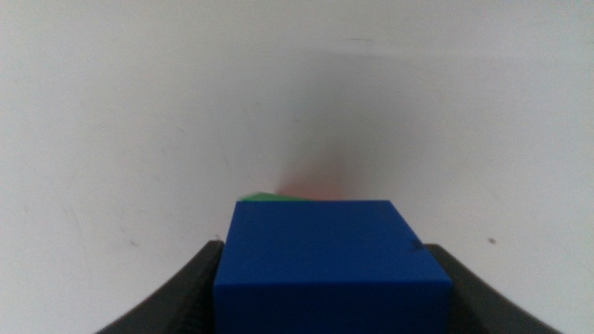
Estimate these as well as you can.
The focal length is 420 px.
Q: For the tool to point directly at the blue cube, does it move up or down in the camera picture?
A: Go up to aim at the blue cube.
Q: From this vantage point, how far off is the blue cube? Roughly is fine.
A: Roughly 10 centimetres from the viewpoint.
